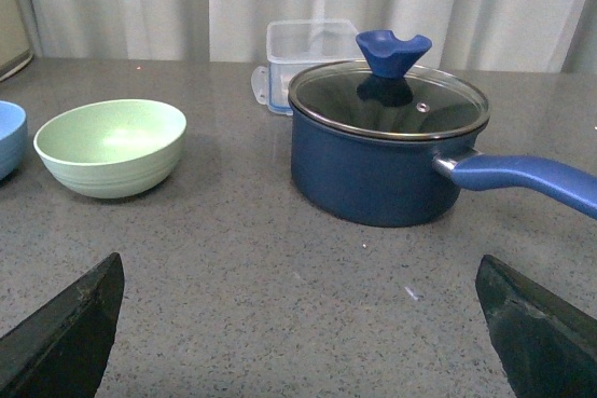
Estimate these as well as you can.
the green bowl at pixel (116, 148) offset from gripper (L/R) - left: 15.2cm
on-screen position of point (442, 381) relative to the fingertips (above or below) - below
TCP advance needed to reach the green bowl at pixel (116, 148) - 31.2cm
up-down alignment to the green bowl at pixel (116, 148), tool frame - down: 13.0cm
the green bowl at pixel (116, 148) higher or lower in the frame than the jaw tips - higher
